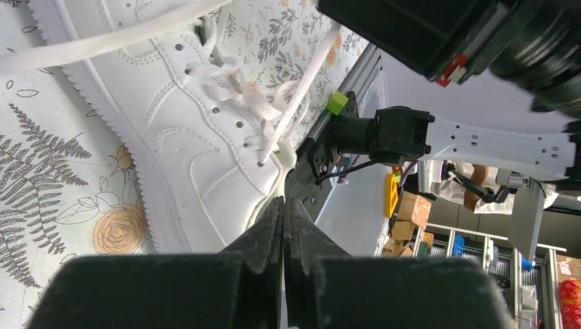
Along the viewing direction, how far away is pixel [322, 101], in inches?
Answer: 19.0
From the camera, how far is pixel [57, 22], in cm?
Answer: 16.1
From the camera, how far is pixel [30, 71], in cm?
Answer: 16.7
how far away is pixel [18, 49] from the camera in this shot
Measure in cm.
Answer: 16.3
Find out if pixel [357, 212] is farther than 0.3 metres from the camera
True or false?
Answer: True.
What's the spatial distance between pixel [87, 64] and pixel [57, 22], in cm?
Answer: 2.8
